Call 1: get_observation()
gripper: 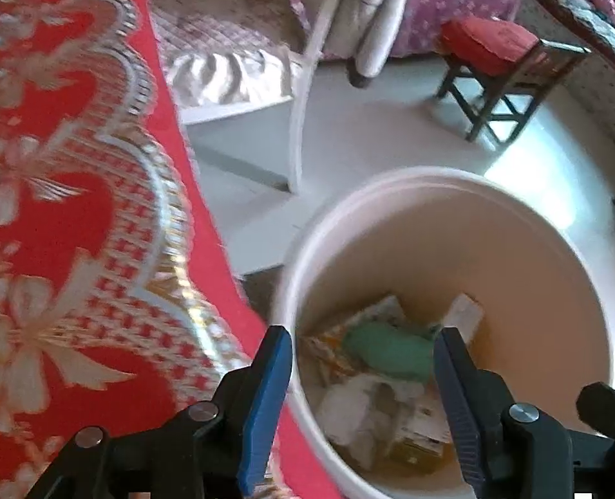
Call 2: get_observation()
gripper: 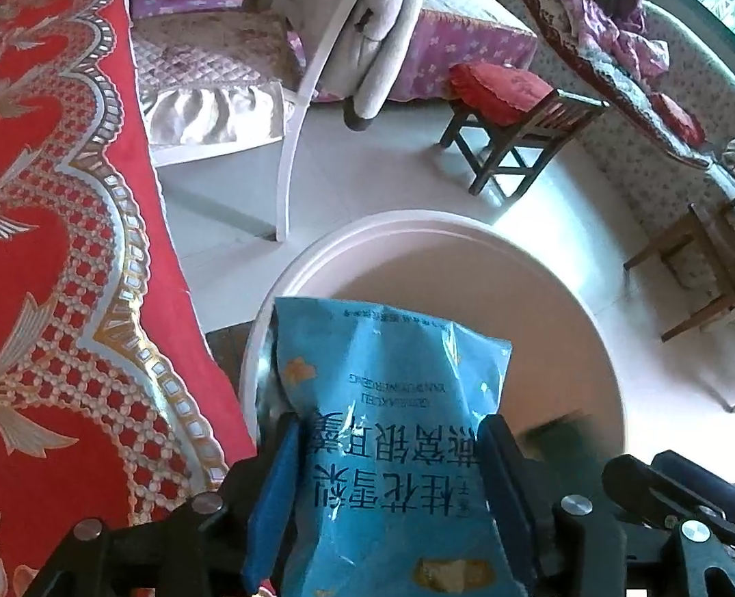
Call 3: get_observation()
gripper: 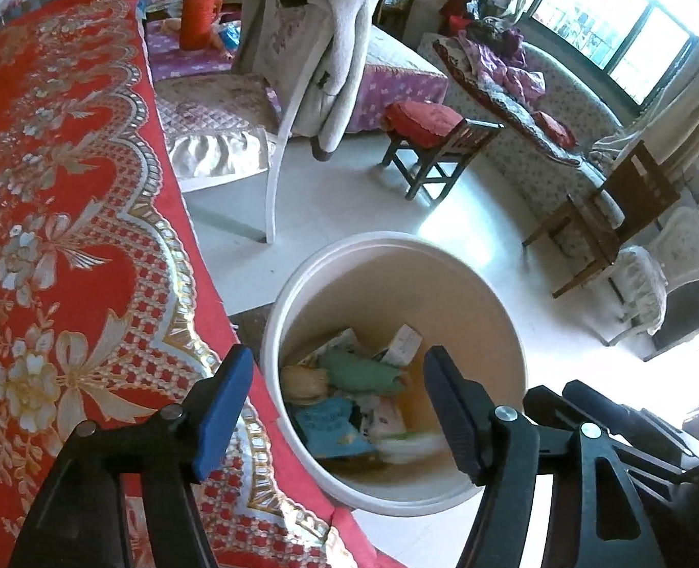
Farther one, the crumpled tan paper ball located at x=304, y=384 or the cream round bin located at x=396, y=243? The crumpled tan paper ball
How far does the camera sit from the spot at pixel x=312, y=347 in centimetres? 43.9 cm
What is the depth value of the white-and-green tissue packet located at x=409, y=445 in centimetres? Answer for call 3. 35.0 cm
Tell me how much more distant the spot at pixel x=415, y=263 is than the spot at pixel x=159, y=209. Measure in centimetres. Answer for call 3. 14.1 cm
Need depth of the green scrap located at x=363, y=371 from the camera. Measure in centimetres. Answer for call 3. 41.6 cm
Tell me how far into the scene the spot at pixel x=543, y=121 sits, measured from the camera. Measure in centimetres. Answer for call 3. 161.7 cm
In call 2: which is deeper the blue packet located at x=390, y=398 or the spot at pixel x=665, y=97 The spot at pixel x=665, y=97
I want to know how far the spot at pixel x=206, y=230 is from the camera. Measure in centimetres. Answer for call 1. 21.2 cm
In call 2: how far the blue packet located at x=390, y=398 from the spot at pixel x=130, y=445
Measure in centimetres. 9.5 cm
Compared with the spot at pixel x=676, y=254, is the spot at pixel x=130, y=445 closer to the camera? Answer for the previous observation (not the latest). Yes
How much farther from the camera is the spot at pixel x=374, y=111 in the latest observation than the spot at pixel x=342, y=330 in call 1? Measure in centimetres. 99.3 cm
